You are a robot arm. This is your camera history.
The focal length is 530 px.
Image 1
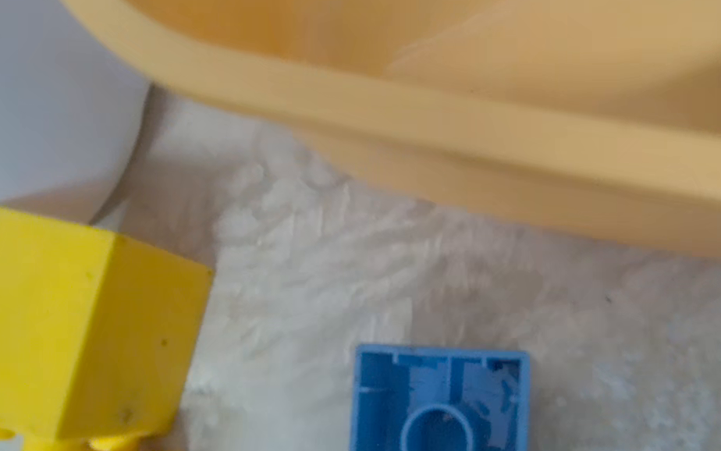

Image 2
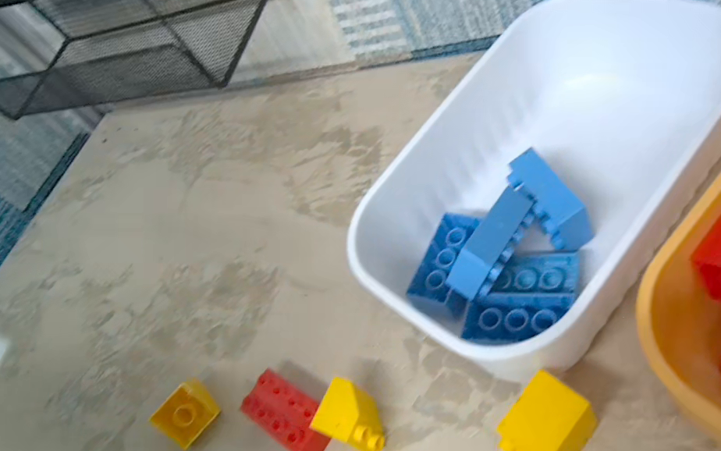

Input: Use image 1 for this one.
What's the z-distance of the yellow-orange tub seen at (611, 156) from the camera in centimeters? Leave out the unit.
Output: 4.9
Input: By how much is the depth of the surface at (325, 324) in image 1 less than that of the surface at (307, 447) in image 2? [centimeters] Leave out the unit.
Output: 19.2
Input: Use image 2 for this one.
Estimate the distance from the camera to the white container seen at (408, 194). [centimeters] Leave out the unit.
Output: 35.4
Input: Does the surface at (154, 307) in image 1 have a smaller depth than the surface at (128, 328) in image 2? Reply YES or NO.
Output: YES.
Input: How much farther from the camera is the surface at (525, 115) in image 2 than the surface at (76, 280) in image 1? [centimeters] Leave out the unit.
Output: 28.2
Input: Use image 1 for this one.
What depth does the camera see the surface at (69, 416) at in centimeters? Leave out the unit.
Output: 10.7
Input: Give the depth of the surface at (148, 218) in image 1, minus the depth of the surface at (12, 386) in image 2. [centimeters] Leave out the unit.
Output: -38.8
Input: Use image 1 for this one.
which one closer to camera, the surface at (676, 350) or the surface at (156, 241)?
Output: surface at (676, 350)
